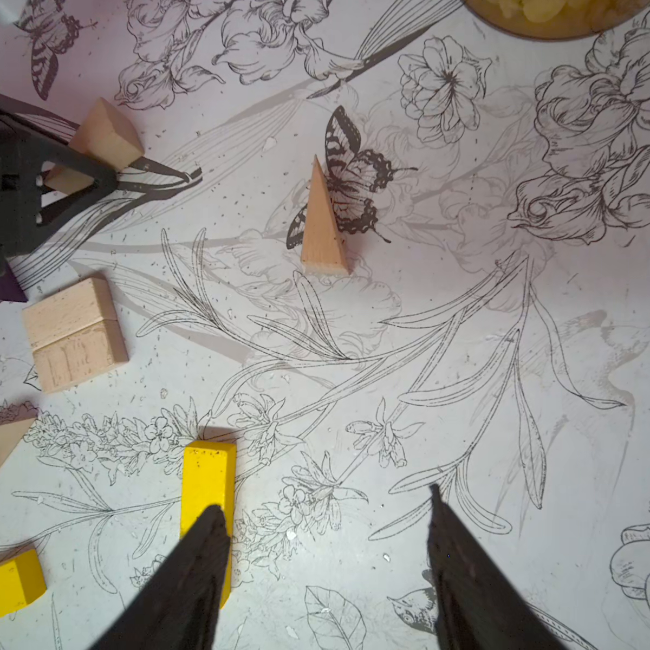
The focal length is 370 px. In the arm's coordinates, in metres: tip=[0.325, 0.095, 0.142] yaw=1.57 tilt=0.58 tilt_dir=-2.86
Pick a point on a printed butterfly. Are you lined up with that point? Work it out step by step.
Printed butterfly: at (361, 172)
Spot straight below the gripper: (368, 426)
Error right in the picture ~ -0.003 m
Error up in the picture ~ 0.150 m
Picture right, in the arm's axes = (cos(yaw), sin(yaw)) = (cos(1.57), sin(1.57)) = (0.001, 1.000)
Picture up, in the arm's axes = (-sin(yaw), cos(yaw)) = (-1.000, 0.001)
Move = error right * picture right + error up * picture up = -0.003 * (0.001, 1.000) + 0.150 * (-1.000, 0.001) = (-0.150, -0.003) m
Target = tip + move = (0.325, 0.095) + (-0.150, -0.003) = (0.175, 0.092) m
Length of the move = sqrt((-0.150)**2 + (-0.003)**2) = 0.150 m
Lined up (within 0.02 m)? 0.150 >= 0.02, so no
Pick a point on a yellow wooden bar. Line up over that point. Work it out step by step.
Yellow wooden bar: at (0, 590)
Spot straight below the gripper: (368, 426)
Error right in the picture ~ -0.250 m
Error up in the picture ~ -0.110 m
Picture right, in the arm's axes = (cos(yaw), sin(yaw)) = (cos(1.57), sin(1.57)) = (0.001, 1.000)
Picture up, in the arm's axes = (-sin(yaw), cos(yaw)) = (-1.000, 0.001)
Move = error right * picture right + error up * picture up = -0.250 * (0.001, 1.000) + (-0.110) * (-1.000, 0.001) = (0.110, -0.250) m
Target = tip + move = (0.325, 0.095) + (0.110, -0.250) = (0.435, -0.155) m
Length of the move = sqrt(0.110**2 + (-0.250)**2) = 0.273 m
Lined up before moving (within 0.02 m)? 0.273 >= 0.02, so no
